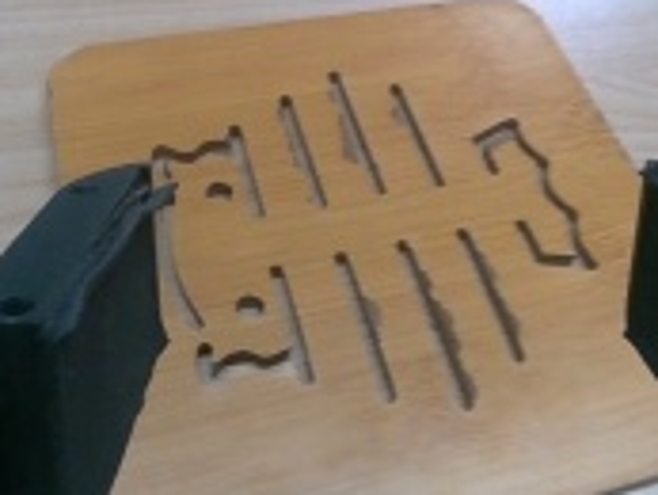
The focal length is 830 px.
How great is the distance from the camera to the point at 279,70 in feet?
0.717

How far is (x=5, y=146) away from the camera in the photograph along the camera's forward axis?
19.7 centimetres

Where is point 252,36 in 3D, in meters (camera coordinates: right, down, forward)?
(-0.021, -0.059, 0.225)

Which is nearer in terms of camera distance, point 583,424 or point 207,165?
point 583,424

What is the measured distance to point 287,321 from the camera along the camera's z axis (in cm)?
18.0

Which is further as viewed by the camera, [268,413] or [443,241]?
[443,241]

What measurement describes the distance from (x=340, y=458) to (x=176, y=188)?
2.86 inches

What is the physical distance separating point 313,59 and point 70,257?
0.154 m

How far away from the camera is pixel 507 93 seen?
22.3cm

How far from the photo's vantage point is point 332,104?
0.215 metres

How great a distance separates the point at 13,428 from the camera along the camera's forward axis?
7.1 cm

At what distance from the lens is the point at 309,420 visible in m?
0.170

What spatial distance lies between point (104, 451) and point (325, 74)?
156 millimetres

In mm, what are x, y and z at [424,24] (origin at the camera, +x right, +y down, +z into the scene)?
(28, -64, 235)

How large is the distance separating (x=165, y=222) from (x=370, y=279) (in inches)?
1.91

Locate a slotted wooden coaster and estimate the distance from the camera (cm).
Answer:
[363, 291], 18.5 cm

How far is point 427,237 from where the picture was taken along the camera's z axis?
7.68 inches

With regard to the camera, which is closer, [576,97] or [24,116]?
[24,116]
